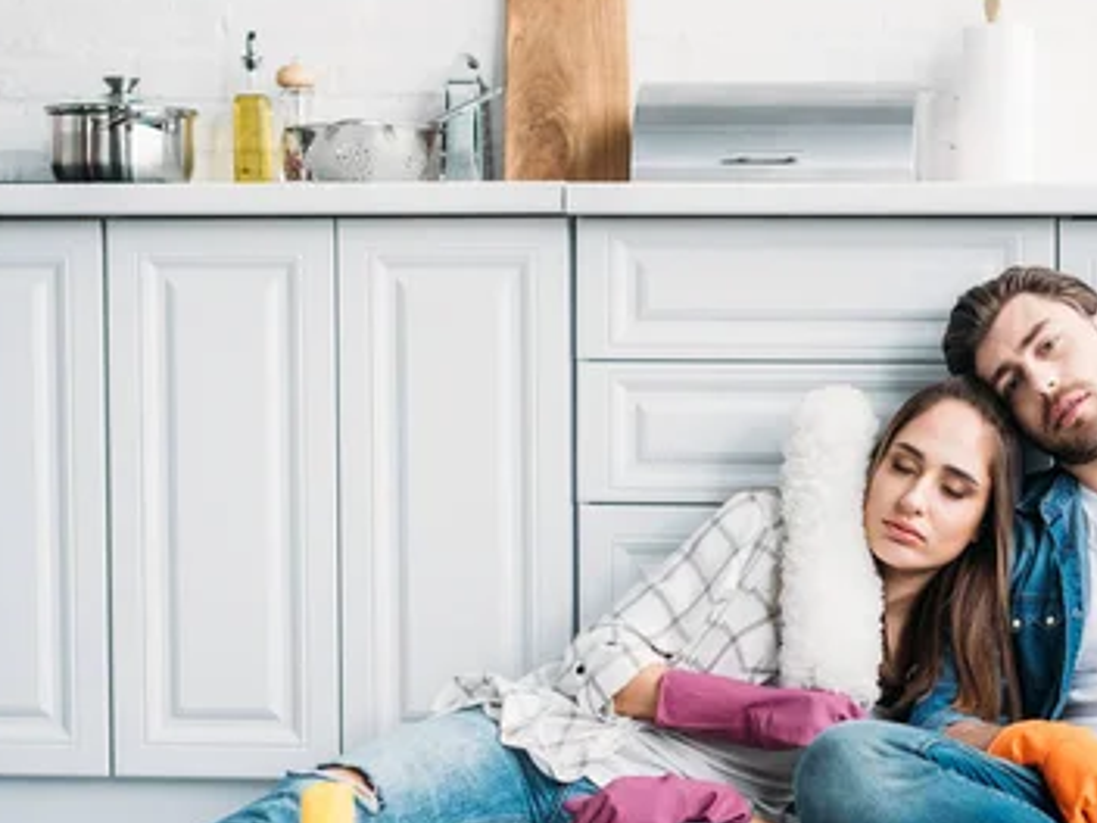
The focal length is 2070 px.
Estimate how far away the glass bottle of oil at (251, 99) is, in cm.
312.9
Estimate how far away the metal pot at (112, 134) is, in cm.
290.6
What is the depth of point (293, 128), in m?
3.102
